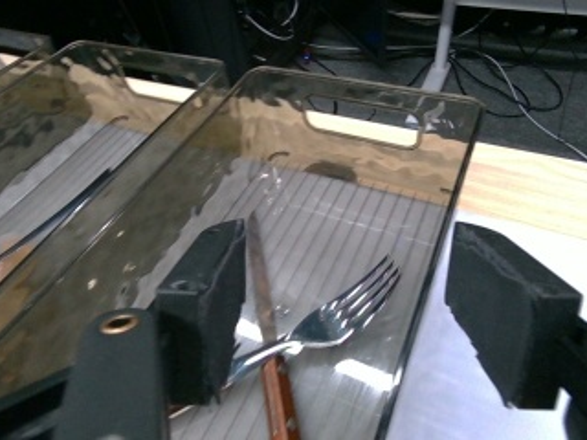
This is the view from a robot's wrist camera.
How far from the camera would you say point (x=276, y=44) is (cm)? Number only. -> 151.5
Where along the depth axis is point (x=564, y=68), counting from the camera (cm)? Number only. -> 149.1
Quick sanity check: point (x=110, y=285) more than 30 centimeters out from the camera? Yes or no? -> No.
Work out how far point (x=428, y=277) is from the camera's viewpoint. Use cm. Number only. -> 15.4
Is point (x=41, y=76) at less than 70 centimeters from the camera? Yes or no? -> Yes.
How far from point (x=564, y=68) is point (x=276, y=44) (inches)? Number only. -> 43.8
